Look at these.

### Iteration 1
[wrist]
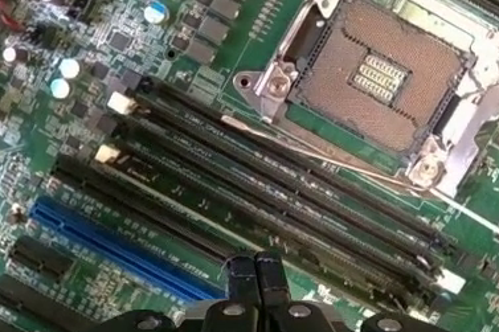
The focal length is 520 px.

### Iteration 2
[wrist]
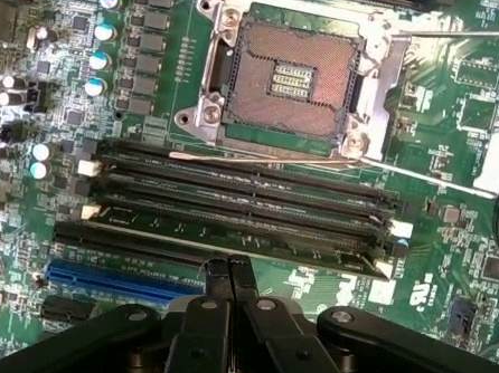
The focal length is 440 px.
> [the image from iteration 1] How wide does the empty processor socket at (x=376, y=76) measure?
Approx. 2.3 inches
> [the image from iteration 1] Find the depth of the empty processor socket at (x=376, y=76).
Approx. 8.3 inches
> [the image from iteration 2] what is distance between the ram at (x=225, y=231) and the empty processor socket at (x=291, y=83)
Approx. 3.1 inches
